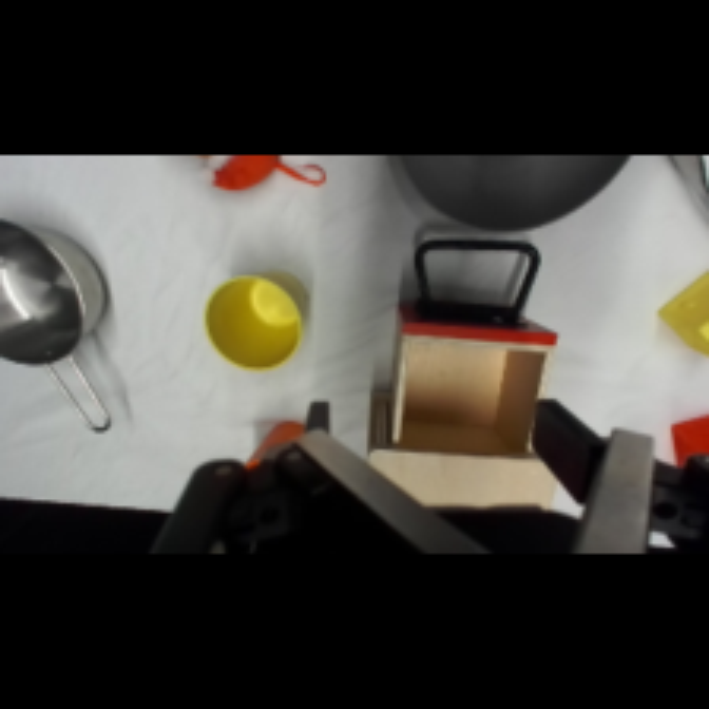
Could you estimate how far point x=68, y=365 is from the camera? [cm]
The estimated depth of point x=68, y=365 from the camera is 42.5 cm.
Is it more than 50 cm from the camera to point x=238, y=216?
no
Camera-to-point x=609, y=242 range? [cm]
The z-distance from the camera to point x=609, y=242 is 34.7 cm.
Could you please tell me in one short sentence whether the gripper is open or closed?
The gripper is open.
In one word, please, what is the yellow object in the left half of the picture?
Cup
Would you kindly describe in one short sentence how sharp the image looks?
The image looks a little soft and blurry.
